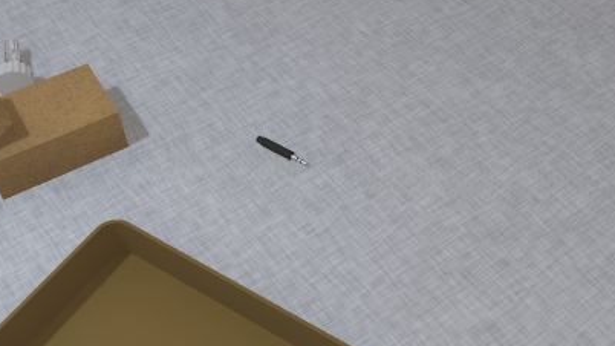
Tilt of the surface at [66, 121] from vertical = 90 deg
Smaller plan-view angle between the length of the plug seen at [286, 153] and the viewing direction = 53 deg
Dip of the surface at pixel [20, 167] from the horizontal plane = 90 deg
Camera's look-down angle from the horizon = 51 deg
